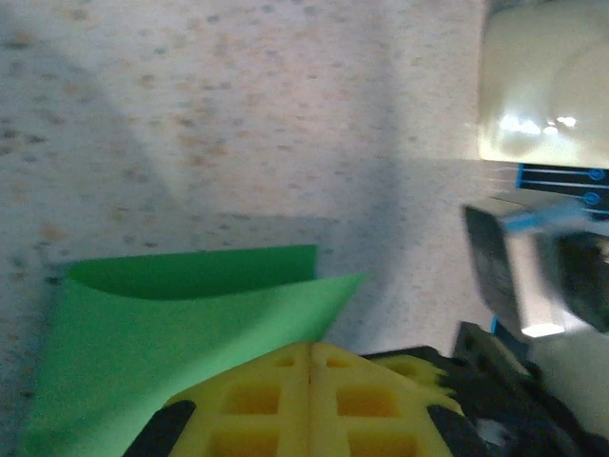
1. Could you estimate how far the surface at <472, 213> is from the camera? Measure in centimetres.
It's 13.0 cm away.
2. Would the surface at <569, 122> be farther from the viewpoint than the surface at <45, 326>?
Yep.
3. Which is closer to where the photo was taken from, the surface at <516, 65> or the surface at <358, 324>?
Should be the surface at <358, 324>.
4. Which is closer to the camera if you compare the surface at <525, 81> and the surface at <329, 221>?
The surface at <329, 221> is closest.
5. Determine the distance from the surface at <45, 326> to the surface at <525, 81>. Measure in centimetres.
Roughly 32.4 cm.
6. Measure the straight-line distance from the surface at <472, 213> to the surface at <569, 122>. Measure in centimetres.
It's about 20.9 cm.
7. How far is the surface at <329, 221> located from the surface at <516, 65>? Measure in centimetres.
That's roughly 22.8 cm.
